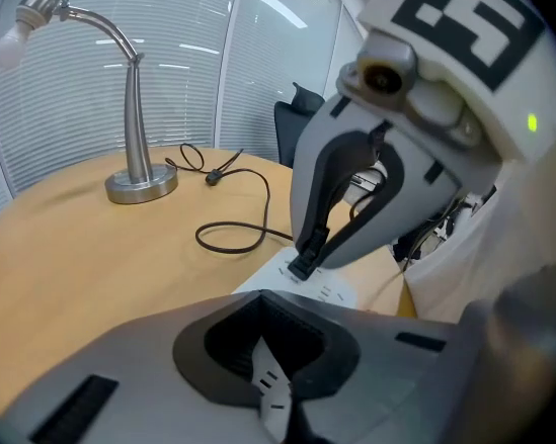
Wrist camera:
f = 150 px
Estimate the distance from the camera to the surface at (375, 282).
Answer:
18.3 centimetres
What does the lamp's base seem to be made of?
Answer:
Metal
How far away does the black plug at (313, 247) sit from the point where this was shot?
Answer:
11.0 centimetres
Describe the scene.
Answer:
A light wood-coloured table holds a silver lamp, a black cable and a white power strip. Grey gripper parts with black fingers fill much of the foreground, one of them reaching over the power strip. Behind the table are glass panels with blinds and a dark chair.
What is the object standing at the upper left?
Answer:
A silver desk lamp
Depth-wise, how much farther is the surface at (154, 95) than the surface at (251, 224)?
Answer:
17.7 centimetres
